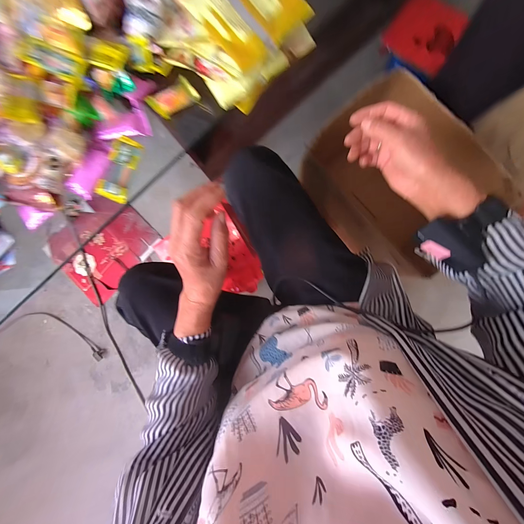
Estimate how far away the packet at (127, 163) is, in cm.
35.6
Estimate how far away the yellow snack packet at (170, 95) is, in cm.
34.5
